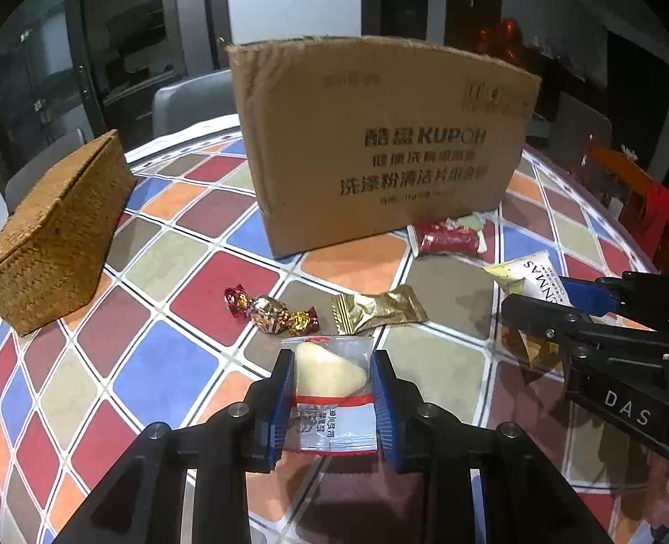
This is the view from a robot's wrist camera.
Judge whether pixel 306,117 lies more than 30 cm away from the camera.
Nope.
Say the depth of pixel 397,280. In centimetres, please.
Its depth is about 20 cm.
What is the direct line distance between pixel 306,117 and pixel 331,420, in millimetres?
Looks like 142 mm.
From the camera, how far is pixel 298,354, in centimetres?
It's 11 cm away.
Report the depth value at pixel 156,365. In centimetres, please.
Maybe 15 cm.
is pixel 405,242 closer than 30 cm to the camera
Yep.
